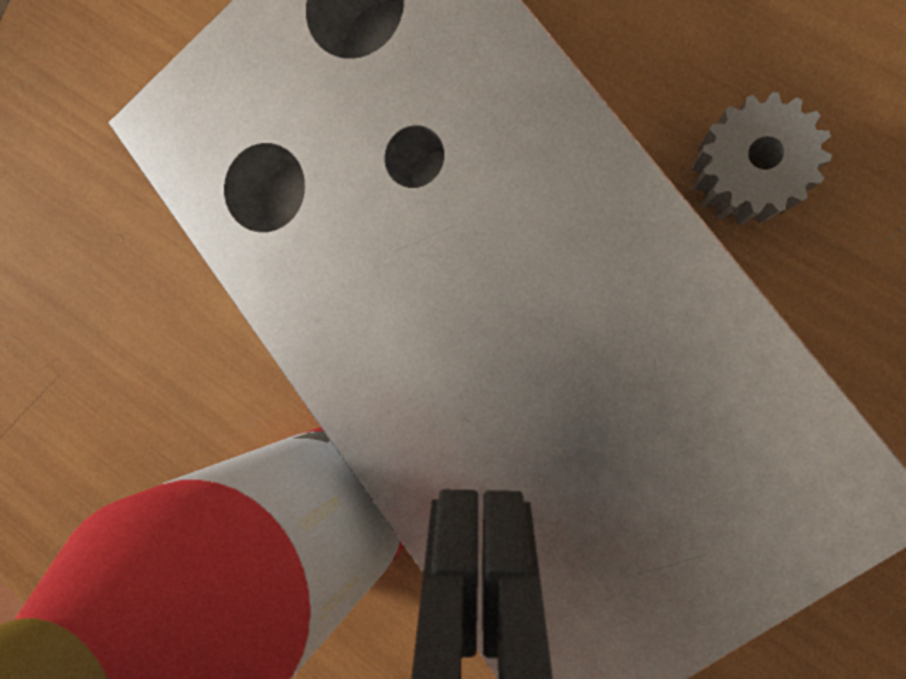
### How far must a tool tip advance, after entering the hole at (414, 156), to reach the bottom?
approximately 2.7 centimetres

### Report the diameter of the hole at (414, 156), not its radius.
approximately 1.7 centimetres

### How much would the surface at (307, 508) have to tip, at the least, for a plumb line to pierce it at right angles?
approximately 90°

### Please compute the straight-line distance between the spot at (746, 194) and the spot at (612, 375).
approximately 6.6 centimetres

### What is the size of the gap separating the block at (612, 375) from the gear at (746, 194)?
approximately 1.3 centimetres

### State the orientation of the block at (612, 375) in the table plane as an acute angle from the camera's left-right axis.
approximately 53°

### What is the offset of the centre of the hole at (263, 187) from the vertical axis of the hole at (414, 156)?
approximately 4.4 centimetres

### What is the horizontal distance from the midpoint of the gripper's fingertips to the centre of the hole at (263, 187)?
approximately 10.3 centimetres

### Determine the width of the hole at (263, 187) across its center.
approximately 2.5 centimetres

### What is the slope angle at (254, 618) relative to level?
approximately 63°

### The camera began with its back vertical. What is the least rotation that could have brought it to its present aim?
approximately 77°

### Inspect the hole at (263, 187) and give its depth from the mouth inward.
approximately 2.2 centimetres

